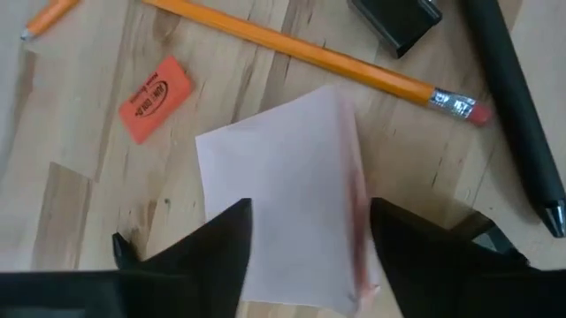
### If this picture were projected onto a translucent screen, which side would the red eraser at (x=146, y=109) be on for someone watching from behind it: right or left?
Right

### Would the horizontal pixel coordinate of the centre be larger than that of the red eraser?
Yes

